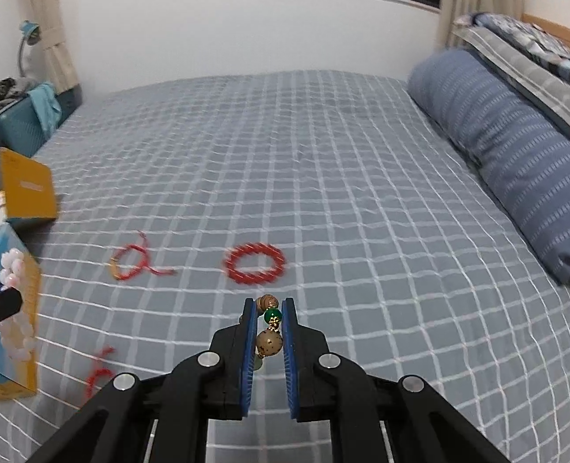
pixel (240,167) observed depth (cm):
55
distance from pixel (276,73) to pixel (436,220) (cm):
85
pixel (214,250) depth (cm):
37
range to pixel (436,220) (cm):
43
